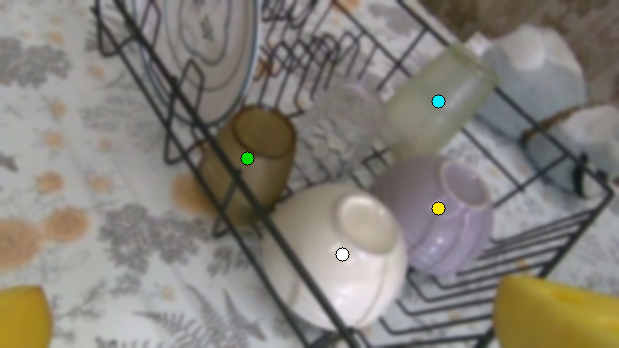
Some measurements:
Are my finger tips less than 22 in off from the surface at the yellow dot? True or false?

True

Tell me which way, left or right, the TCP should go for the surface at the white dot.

Right

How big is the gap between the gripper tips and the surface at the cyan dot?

Approximately 15.0 in

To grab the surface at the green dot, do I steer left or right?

Left

